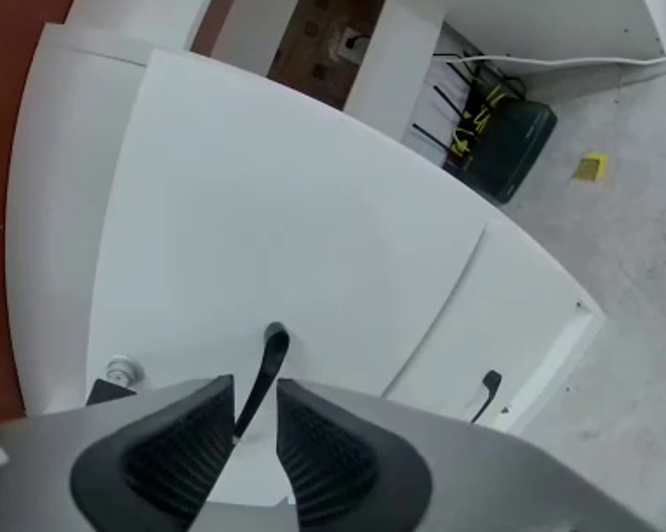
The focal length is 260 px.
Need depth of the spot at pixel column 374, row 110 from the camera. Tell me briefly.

Approximately 0.515 metres.

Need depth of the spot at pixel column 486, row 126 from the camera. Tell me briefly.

Approximately 0.647 metres.

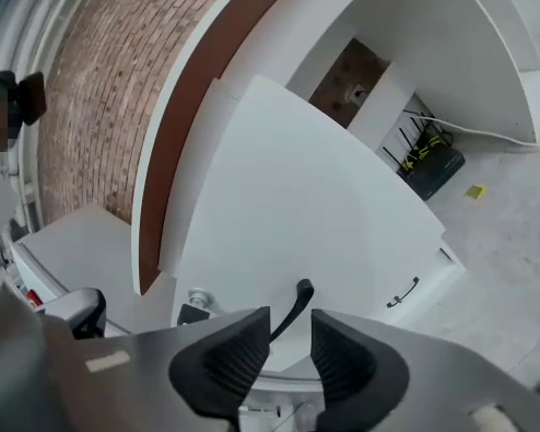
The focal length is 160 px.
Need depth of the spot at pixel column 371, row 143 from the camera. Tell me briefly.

Approximately 0.534 metres.

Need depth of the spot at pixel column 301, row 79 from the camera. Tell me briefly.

Approximately 0.528 metres.

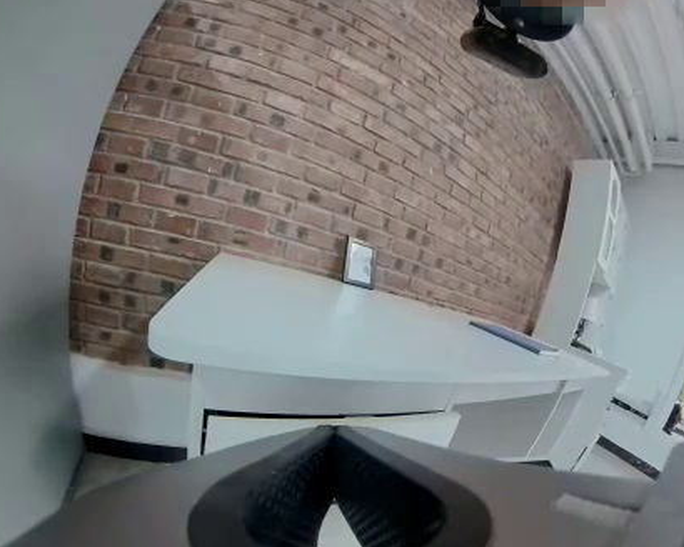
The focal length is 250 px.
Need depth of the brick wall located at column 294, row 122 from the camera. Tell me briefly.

Approximately 0.657 metres.

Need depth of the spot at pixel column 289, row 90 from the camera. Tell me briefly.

Approximately 0.635 metres.

